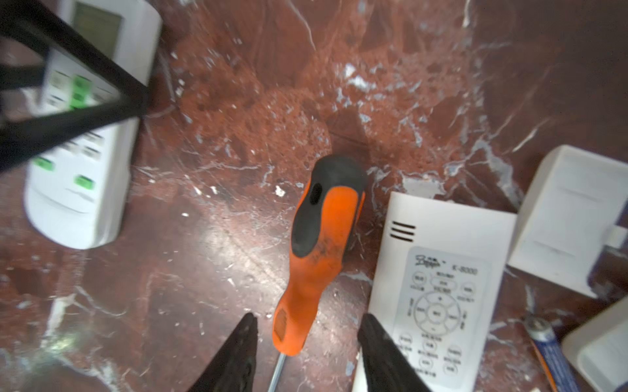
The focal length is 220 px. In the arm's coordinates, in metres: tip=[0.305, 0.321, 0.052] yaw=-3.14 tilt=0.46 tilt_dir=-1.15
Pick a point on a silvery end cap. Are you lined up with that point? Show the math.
Silvery end cap: pixel (538, 325)
Spot straight below the gripper: (315, 284)
Gap right in the picture ≈ 0.111 m
Gap up in the picture ≈ -0.009 m
Picture right, in the arm's axes = (cos(yaw), sin(yaw)) = (cos(-3.14), sin(-3.14)) = (-1.000, -0.002)
Picture up, in the arm's axes = (-sin(yaw), cos(yaw)) = (0.002, -1.000)
Move = gap right · picture right + gap up · picture up = 0.111 · (-1.000, -0.002) + (-0.009) · (0.002, -1.000) = (-0.111, 0.009) m
Target = tip + move = (0.305, 0.321) + (-0.111, 0.009) = (0.194, 0.330) m
Distance to move = √((-0.111)² + 0.009²) = 0.111 m
Lined up (within 0.02 m)? 0.111 ≥ 0.02, so no
